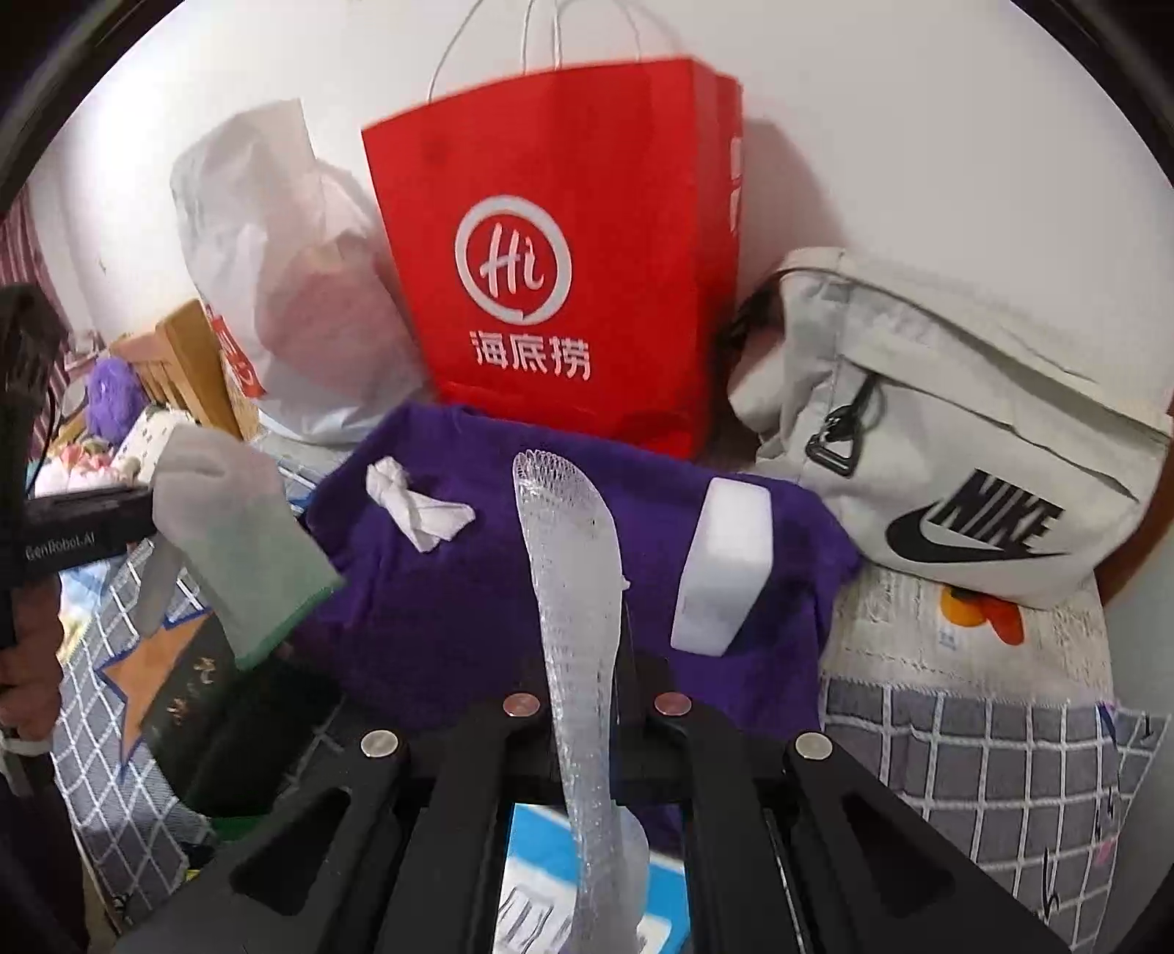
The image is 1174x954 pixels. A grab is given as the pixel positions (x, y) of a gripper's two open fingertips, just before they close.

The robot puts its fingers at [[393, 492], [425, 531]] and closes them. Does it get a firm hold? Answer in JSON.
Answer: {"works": false, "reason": "too_narrow"}

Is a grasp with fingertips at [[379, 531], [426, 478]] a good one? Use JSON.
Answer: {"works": true}

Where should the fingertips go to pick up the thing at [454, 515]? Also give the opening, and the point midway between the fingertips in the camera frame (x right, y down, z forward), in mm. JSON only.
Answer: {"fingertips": [[379, 534], [437, 488]], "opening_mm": 56, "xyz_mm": [-135, 8, 306]}

